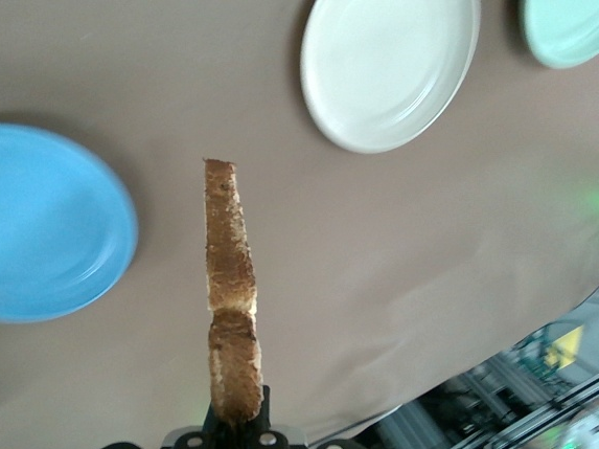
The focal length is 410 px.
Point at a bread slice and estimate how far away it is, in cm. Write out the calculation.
Position in the image: (230, 277)
Opposite edges: (208, 294), (255, 291)
Size in the image = sqrt((255 - 208)^2 + (294 - 291)^2) = 47 px
True size: about 1.5 cm
Distance from the camera = focal length * true size / size in the image = 410 * 1.5 / 47 = 13.1 cm
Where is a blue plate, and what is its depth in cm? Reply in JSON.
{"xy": [32, 219], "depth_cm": 38.1}
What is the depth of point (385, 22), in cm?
39.8
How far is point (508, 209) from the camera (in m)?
0.630
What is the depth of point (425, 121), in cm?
46.1
